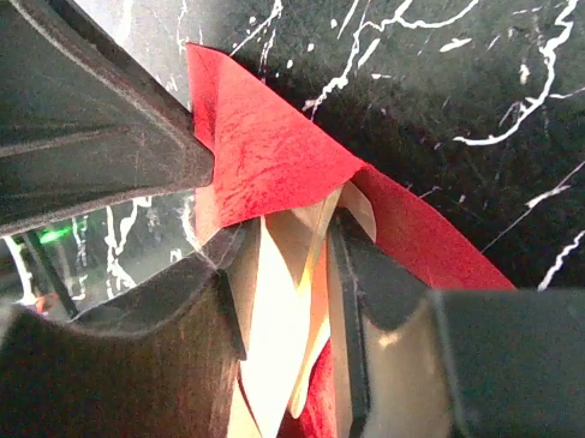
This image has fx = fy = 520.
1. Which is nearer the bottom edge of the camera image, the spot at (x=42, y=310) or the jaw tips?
The spot at (x=42, y=310).
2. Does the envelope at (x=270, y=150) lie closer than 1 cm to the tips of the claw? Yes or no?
No.
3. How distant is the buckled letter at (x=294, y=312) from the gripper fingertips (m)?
Around 0.026 m.
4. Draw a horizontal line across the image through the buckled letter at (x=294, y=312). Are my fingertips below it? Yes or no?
No.
